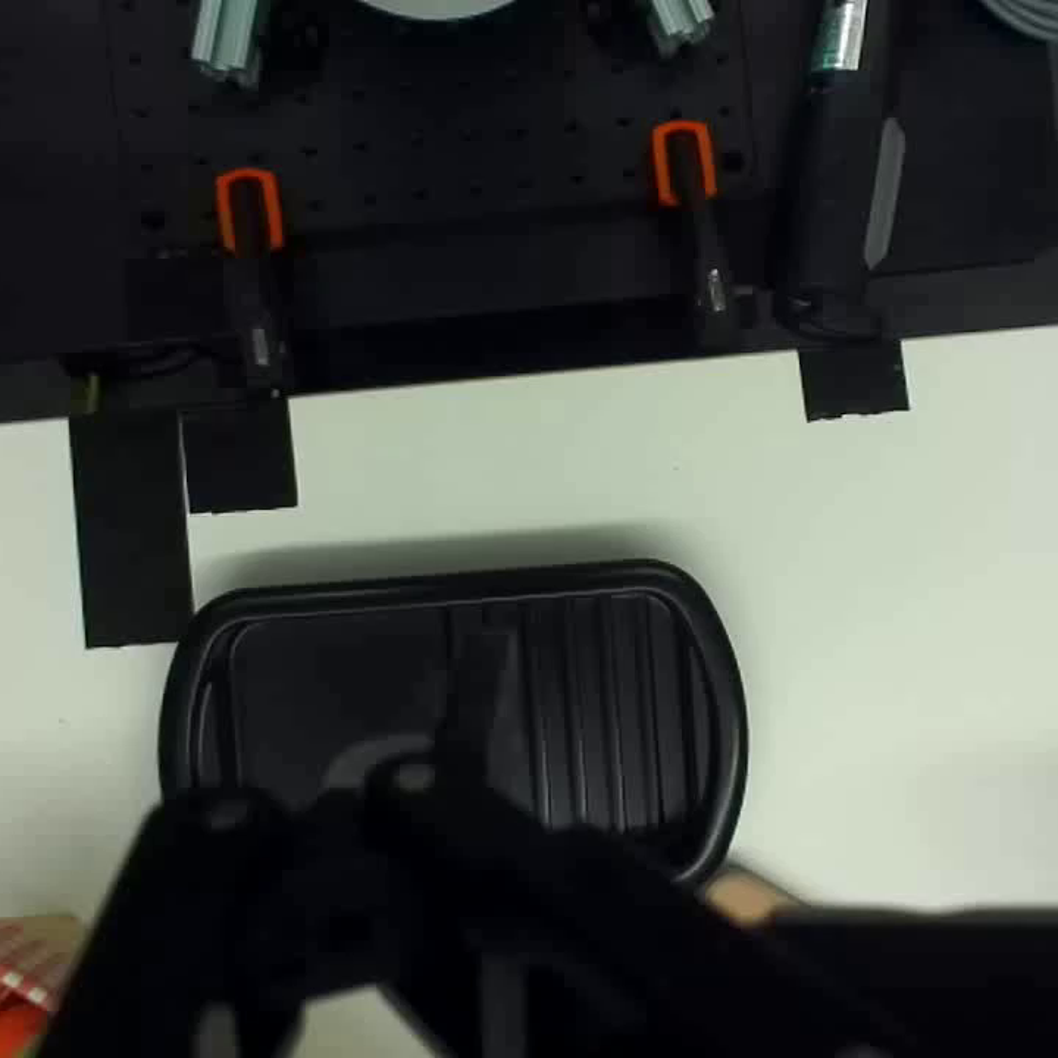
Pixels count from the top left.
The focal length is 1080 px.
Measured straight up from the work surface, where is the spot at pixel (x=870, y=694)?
It's 0.0 cm up.
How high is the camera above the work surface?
It's 50.7 cm up.
